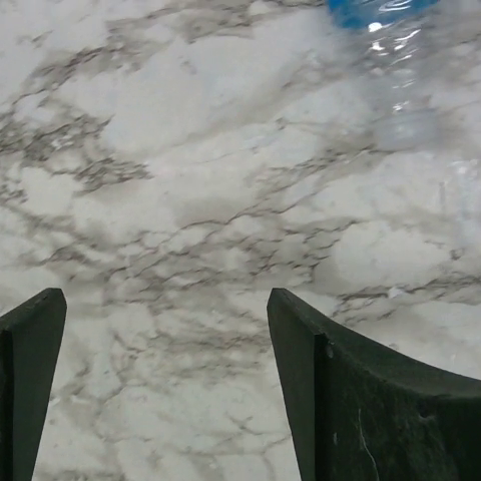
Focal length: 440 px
Q1. Would the white cap near (403, 130) have to move rightward in the picture to reach its centre?
A1. no

Q2. If you stood opposite the camera facing the lens, which side is the bottle near (388, 25) on, right or left?
A2. left

Q3. With respect to the white cap near (403, 130), does a rightward slide of the gripper in the camera image move it away from it or toward it?
A3. toward it

